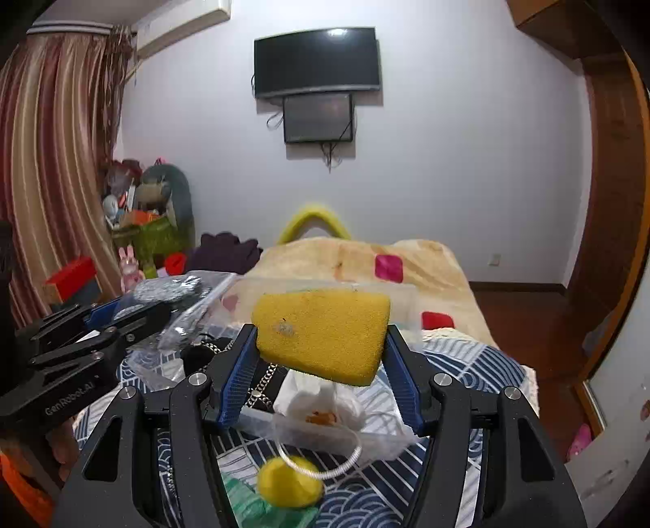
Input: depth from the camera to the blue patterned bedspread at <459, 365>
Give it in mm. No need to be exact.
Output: 213
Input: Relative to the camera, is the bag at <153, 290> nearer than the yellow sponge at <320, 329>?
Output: No
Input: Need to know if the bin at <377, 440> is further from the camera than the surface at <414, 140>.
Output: No
